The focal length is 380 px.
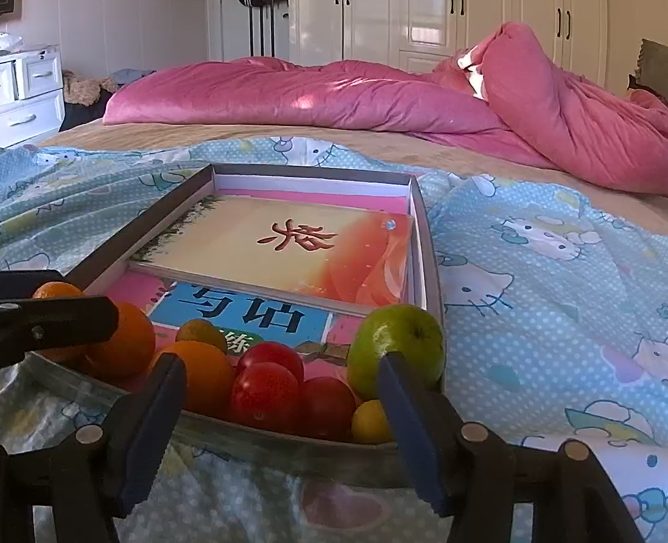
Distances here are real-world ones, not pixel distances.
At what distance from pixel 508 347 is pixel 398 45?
2.606m

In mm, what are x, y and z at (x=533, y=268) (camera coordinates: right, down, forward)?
(168, -2, 282)

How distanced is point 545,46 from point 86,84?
9.302 ft

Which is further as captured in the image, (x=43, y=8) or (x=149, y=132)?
(x=43, y=8)

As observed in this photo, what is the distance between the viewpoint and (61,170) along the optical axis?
0.460 meters

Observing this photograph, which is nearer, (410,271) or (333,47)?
(410,271)

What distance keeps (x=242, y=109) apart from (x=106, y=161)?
1.078ft

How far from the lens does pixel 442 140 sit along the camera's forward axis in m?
0.686

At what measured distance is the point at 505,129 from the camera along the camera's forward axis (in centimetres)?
63.3

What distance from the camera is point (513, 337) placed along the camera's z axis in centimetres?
21.2

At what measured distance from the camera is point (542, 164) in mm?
601

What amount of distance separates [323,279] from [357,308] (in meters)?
0.032

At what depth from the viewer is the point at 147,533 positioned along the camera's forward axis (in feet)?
0.344

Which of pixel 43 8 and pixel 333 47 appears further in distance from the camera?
pixel 333 47

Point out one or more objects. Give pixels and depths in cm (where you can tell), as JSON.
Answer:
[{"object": "green apple", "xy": [394, 343]}, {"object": "pink duvet", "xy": [349, 98], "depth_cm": 68.6}, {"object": "small yellow fruit", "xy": [370, 422], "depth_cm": 13.3}, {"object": "shallow grey box", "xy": [428, 256], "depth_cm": 24.5}, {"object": "blue cartoon-cat sheet", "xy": [562, 299], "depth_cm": 24.4}]

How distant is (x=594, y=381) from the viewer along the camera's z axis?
6.98 inches

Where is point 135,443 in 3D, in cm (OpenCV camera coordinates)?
(-4.1, 3.8, 6.6)

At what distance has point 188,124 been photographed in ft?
2.436
